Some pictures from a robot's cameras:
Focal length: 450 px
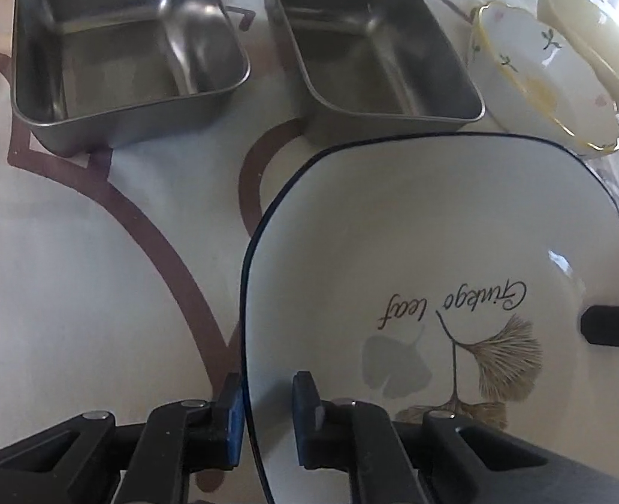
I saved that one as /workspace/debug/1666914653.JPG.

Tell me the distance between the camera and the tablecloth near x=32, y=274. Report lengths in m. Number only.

0.170

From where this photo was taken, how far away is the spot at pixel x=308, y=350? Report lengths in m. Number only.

0.160

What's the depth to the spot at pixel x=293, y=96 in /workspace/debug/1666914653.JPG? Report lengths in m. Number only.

0.246

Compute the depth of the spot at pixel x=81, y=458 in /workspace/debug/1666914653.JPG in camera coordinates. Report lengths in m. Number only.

0.065

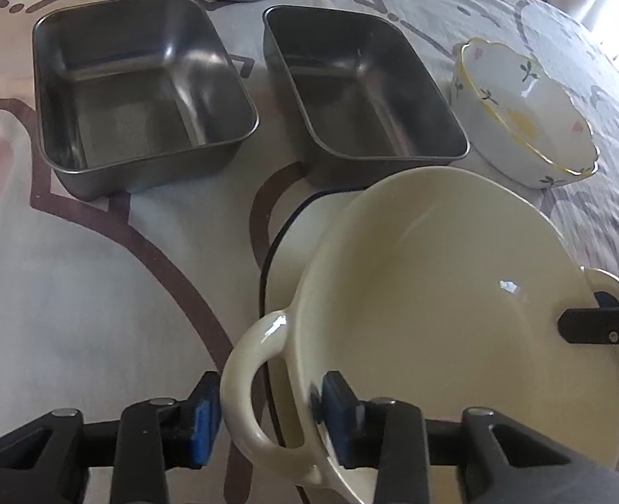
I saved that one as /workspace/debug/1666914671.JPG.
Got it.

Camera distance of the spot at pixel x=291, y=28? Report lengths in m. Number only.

0.284

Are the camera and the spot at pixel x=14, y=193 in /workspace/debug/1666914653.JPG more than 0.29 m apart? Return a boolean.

False

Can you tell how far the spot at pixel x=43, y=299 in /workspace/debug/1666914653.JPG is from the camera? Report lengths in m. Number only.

0.167

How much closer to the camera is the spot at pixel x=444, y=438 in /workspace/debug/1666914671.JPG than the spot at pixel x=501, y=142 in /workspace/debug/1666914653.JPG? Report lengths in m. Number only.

0.088

